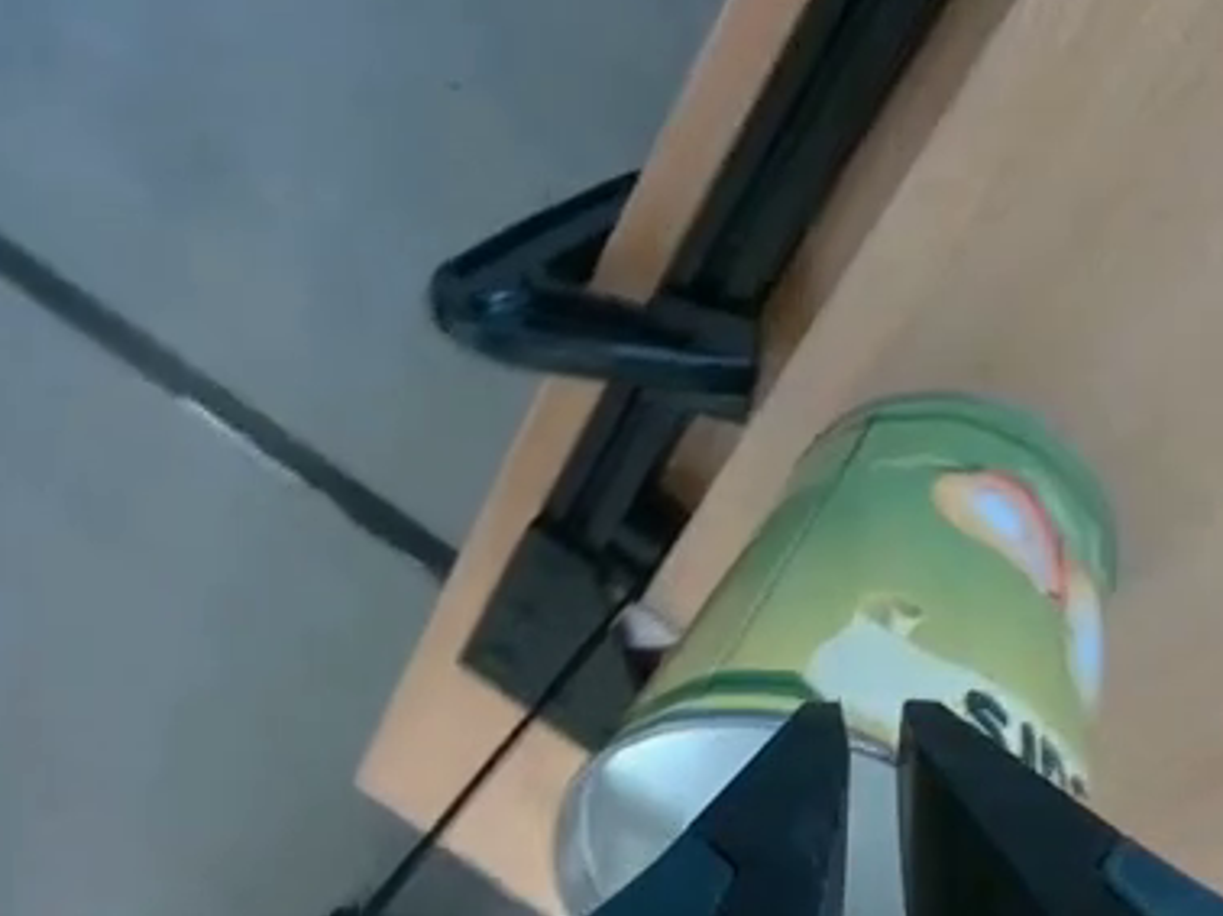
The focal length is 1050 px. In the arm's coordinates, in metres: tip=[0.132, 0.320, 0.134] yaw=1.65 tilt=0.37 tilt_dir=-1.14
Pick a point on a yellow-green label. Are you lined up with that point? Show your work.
Yellow-green label: at (914, 587)
Going straight down, the gripper lands at: (926, 615)
Offset right in the picture ≈ -0.003 m
Offset up in the picture ≈ 0.001 m
Picture right, in the arm's axes = (cos(yaw), sin(yaw)) = (cos(1.65), sin(1.65)) = (-0.079, 0.997)
Picture up, in the arm's axes = (-sin(yaw), cos(yaw)) = (-0.997, -0.079)
Move = offset right × picture right + offset up × picture up = -0.003 × (-0.079, 0.997) + 0.001 × (-0.997, -0.079) = (-0.001, -0.003) m
Goal = tip + move = (0.132, 0.320) + (-0.001, -0.003) = (0.131, 0.317) m
Length of the move = √((-0.001)² + (-0.003)²) = 0.003 m
Lined up (within 0.02 m)? 0.003 < 0.02, so yes
